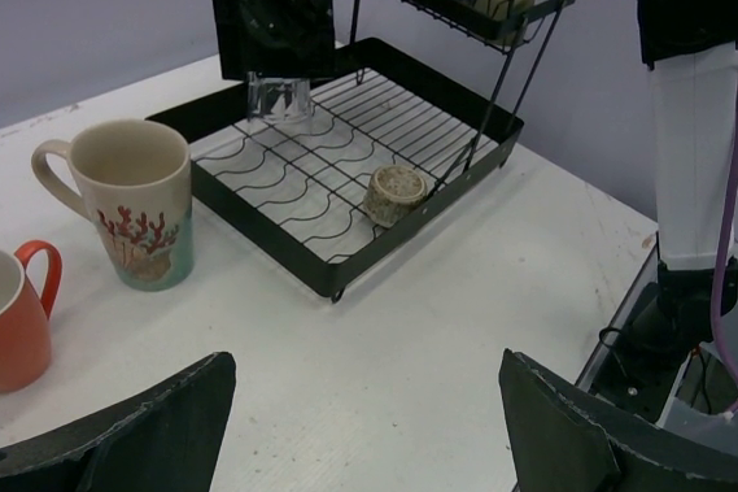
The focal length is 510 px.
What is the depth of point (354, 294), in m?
0.541
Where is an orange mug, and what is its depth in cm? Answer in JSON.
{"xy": [9, 339], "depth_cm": 36.2}
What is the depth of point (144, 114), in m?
0.658
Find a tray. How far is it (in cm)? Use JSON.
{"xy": [288, 190], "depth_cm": 59.3}
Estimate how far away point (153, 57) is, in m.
0.738
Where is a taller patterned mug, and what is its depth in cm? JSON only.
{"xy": [127, 164], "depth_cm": 45.1}
